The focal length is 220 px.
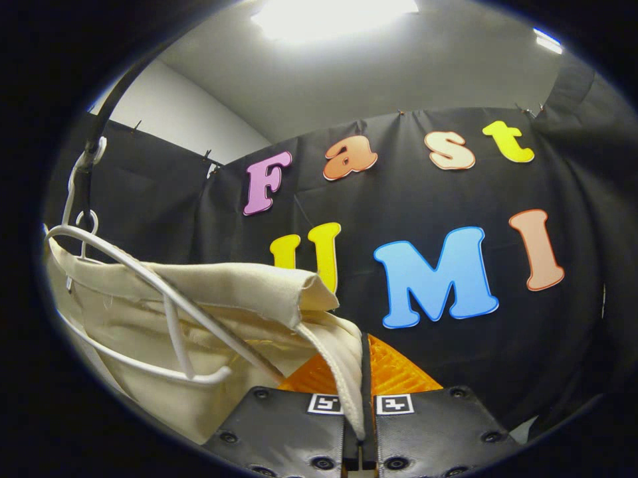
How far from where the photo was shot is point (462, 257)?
0.48 metres

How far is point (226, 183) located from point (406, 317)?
1.11 m

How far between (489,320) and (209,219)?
4.020 feet

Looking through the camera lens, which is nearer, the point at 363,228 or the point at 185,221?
the point at 363,228

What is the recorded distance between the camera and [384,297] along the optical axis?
0.55 meters

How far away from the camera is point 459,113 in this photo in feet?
2.14

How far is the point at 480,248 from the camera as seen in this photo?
46.3 cm

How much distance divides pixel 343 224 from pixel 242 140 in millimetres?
2172

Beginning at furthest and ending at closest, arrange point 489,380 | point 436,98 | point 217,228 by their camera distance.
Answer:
point 436,98 > point 217,228 > point 489,380

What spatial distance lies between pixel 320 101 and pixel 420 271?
89.35 inches

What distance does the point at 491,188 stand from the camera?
496 mm

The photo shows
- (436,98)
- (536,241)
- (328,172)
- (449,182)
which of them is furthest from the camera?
(436,98)

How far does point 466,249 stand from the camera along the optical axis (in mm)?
482

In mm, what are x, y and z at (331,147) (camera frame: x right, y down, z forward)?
(41, -464, 868)

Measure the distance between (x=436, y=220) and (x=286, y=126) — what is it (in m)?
2.41

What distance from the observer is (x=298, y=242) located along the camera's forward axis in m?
0.74

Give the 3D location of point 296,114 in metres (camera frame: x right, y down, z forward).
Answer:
(-0.336, -1.619, 2.067)

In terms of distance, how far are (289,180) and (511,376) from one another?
117.0 cm

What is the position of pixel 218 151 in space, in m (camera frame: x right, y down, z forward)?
(-1.093, -1.024, 1.879)

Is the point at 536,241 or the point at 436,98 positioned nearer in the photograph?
the point at 536,241

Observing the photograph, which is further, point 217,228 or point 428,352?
point 217,228

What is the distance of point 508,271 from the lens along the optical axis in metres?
0.40

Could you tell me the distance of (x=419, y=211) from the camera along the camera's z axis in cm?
58.7
